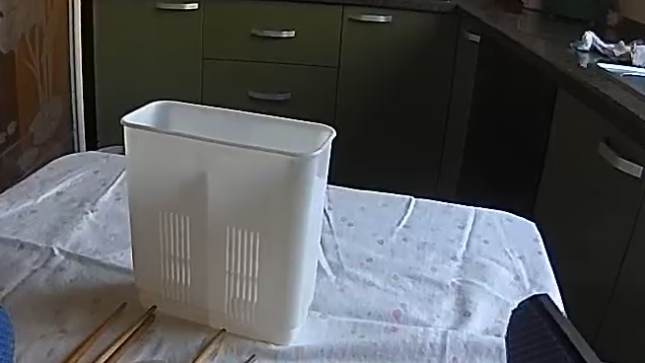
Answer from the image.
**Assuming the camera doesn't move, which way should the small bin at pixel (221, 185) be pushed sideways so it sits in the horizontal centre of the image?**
right

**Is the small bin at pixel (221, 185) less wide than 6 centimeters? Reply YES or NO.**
NO

